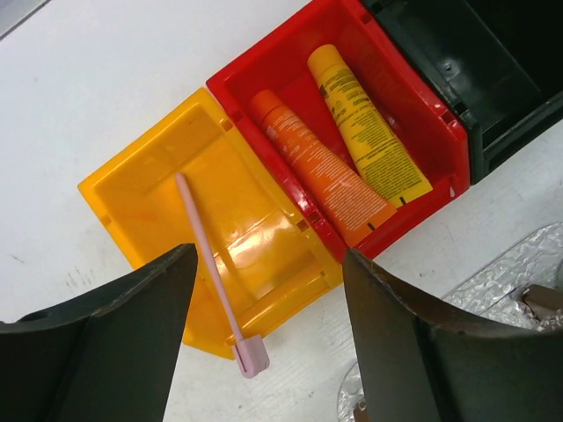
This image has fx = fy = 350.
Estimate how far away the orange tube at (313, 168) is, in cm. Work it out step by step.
Actual size ≈ 14.4 cm
Opposite edges: (250, 105), (373, 228)
Size in pixels = sqrt((373 - 250)^2 + (228 - 105)^2) = 174 px
Depth = focal length * actual size / size in pixels = 350 * 14.4 / 174 = 29.0 cm
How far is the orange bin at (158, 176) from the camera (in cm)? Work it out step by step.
Actual size ≈ 18.1 cm
Opposite edges: (139, 138), (278, 327)
Size in pixels = sqrt((278 - 139)^2 + (327 - 138)^2) = 235 px
Depth = focal length * actual size / size in pixels = 350 * 18.1 / 235 = 27.0 cm
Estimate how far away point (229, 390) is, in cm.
31.7
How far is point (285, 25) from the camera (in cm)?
24.4
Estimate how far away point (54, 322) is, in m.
0.069
